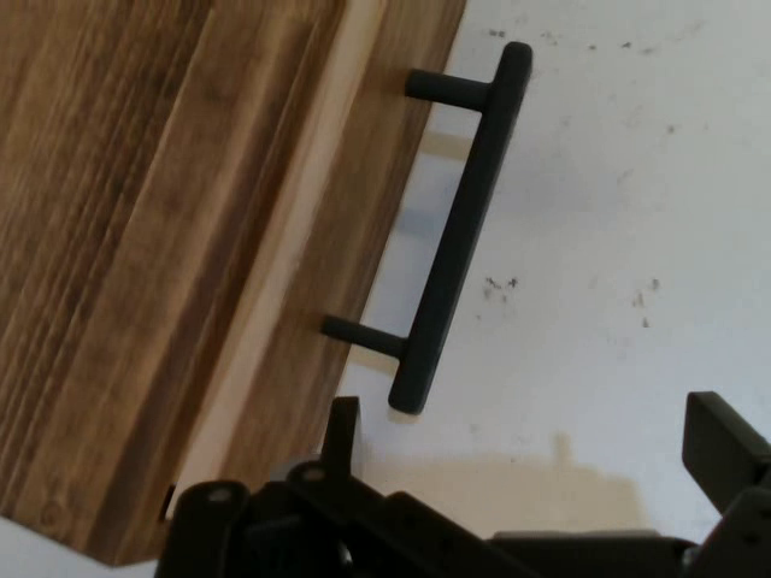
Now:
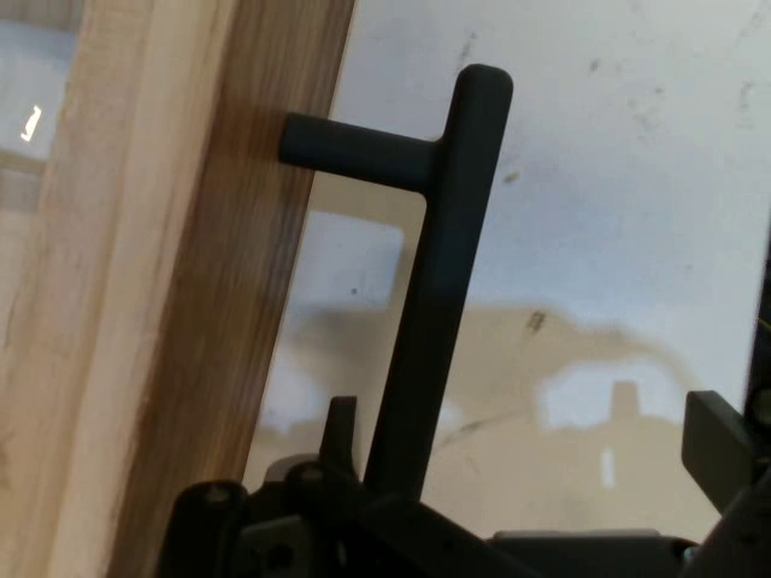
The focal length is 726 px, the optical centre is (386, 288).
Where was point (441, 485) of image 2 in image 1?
out of view
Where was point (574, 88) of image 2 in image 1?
out of view
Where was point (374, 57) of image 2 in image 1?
out of view
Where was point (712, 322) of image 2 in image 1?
out of view
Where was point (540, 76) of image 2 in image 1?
out of view
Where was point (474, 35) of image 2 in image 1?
out of view
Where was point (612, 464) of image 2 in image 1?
out of view
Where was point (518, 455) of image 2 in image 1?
out of view
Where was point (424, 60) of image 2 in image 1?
out of view
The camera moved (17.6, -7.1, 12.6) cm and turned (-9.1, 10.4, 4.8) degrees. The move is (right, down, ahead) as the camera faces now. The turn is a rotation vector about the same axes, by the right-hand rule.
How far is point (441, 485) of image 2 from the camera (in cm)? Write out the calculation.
Same point in image 1: out of view, so can't triangulate
Depth by eye ≈ 24.3 cm
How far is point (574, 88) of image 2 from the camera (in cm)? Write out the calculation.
Same point in image 1: out of view, so can't triangulate
Depth by eye ≈ 24.9 cm
